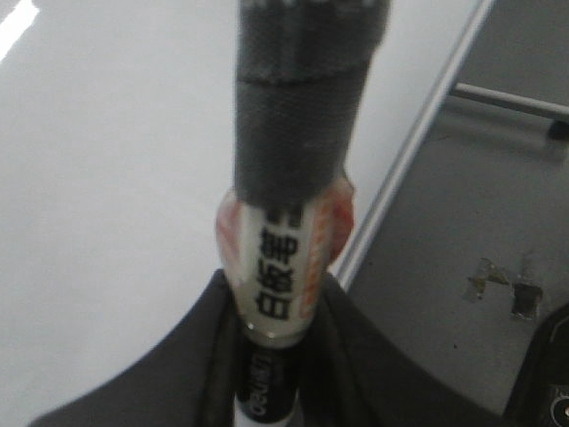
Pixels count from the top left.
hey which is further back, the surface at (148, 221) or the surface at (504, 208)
surface at (504, 208)

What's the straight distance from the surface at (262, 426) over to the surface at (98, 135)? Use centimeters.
21.4

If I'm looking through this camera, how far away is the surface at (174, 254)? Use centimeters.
31.5

